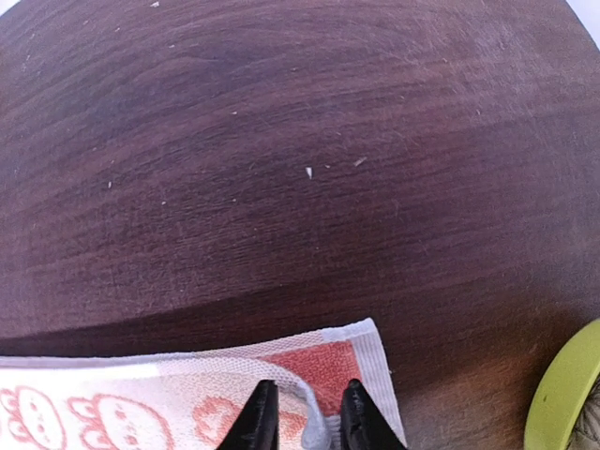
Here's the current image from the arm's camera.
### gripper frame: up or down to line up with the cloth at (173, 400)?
It's down.

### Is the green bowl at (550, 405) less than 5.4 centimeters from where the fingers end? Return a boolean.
False

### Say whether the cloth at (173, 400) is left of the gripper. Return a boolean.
True

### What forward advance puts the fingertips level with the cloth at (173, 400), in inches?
0.6 inches or so.

